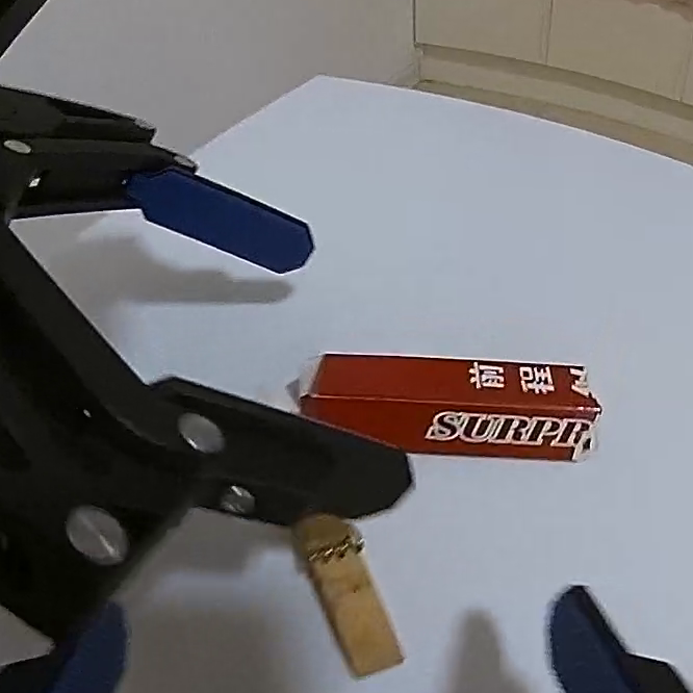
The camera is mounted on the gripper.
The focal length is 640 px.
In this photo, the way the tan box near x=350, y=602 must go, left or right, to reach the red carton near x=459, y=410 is right.
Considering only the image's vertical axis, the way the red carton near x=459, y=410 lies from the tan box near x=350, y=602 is up.
